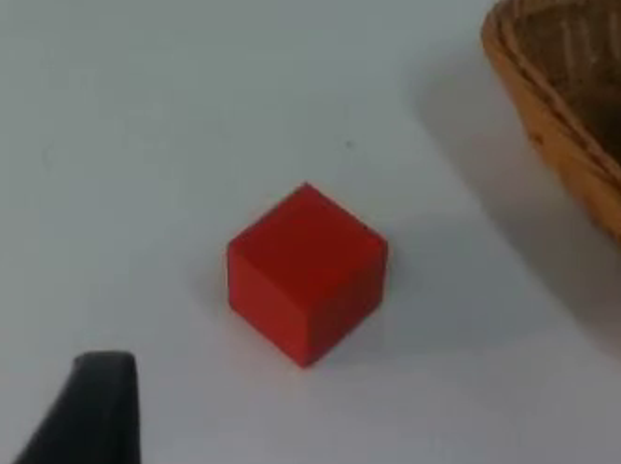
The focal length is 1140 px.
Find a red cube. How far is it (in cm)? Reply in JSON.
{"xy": [308, 274], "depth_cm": 46.3}
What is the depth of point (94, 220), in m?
0.550
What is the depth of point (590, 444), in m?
0.457
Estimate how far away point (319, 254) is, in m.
0.471
